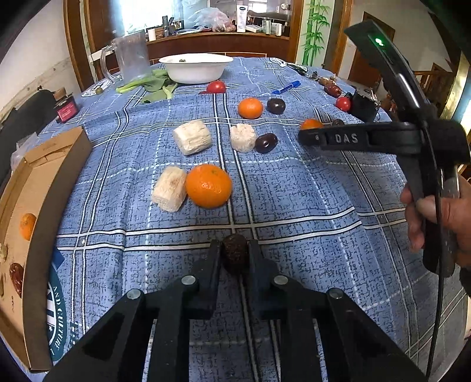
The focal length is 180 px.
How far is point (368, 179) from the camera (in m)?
0.173
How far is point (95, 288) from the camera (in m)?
0.099
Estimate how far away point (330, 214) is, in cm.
14.5
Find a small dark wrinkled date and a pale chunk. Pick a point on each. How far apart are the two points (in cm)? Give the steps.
Small dark wrinkled date: pixel (235, 256), depth ≈ 11.2 cm
Pale chunk: pixel (169, 189), depth ≈ 12.8 cm
Offset in the image plane ≈ 6.5 cm
Depth offset = 12.8 - 11.2 = 1.6 cm
Straight-line distance = √(offset in the image plane² + depth offset²) = √(6.5² + 1.6²) = 6.7 cm
